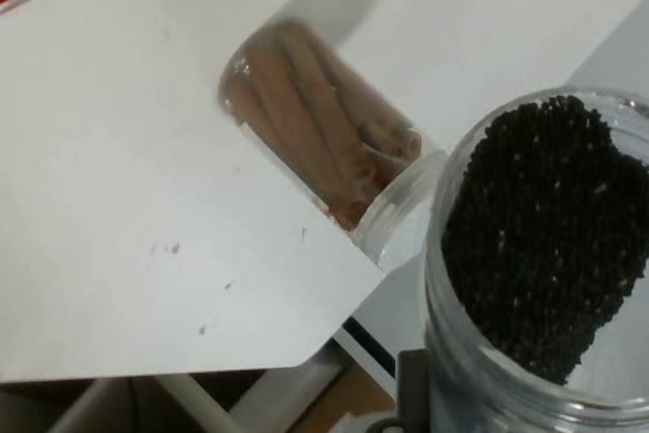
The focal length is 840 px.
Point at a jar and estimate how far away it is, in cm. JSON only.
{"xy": [344, 146], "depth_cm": 39.1}
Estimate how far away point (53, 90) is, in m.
0.332
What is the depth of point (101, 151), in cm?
38.1
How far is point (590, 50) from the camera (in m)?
0.832
